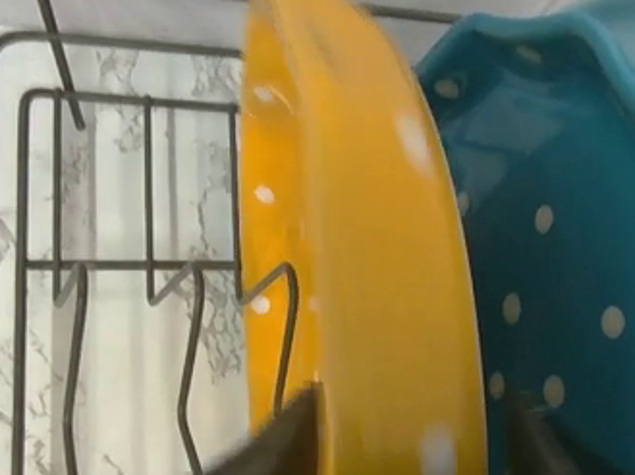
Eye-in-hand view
(1) How much farther than the spot at pixel [371, 190] is the spot at pixel [155, 377] from the camera?
a. 101 millimeters b. 157 millimeters
Solution: b. 157 millimeters
(2) depth from camera for the spot at pixel [161, 389]
a. 972 millimeters b. 284 millimeters c. 525 millimeters d. 1798 millimeters
Solution: b. 284 millimeters
(3) What distance separates the spot at pixel [348, 31] from the camera?
a. 146 millimeters b. 83 millimeters
Solution: a. 146 millimeters
(4) What distance is the spot at pixel [442, 302] from the camera at?
a. 365 millimeters b. 123 millimeters c. 177 millimeters d. 254 millimeters
Solution: b. 123 millimeters
(5) Estimate depth: the spot at pixel [396, 112].
a. 137 millimeters b. 286 millimeters
Solution: a. 137 millimeters
(6) Is the gap between the camera and the spot at pixel [514, 45] smaller than 90 millimeters?
a. Yes b. No
Solution: b. No
(7) The spot at pixel [348, 31] and the spot at pixel [161, 389]: distance?
a. 179 millimeters b. 376 millimeters
Solution: a. 179 millimeters
